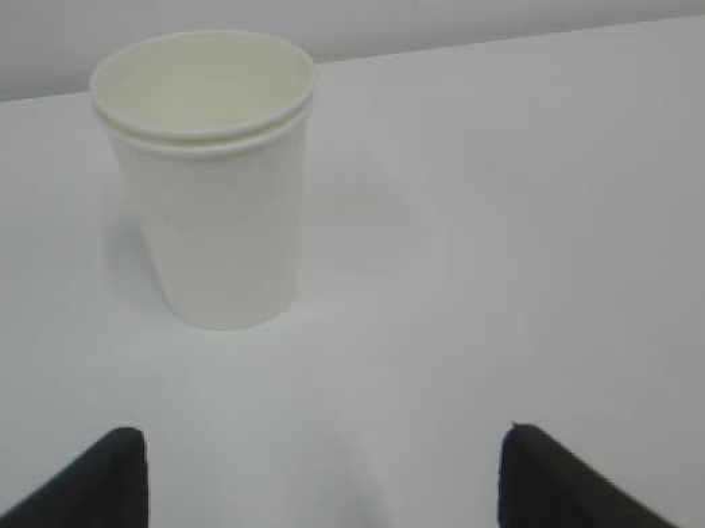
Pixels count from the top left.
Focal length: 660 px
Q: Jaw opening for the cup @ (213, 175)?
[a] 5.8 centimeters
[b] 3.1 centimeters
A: a
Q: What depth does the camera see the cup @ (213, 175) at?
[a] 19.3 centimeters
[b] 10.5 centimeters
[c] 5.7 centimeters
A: a
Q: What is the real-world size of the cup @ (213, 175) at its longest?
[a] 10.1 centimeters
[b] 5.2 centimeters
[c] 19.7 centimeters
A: a
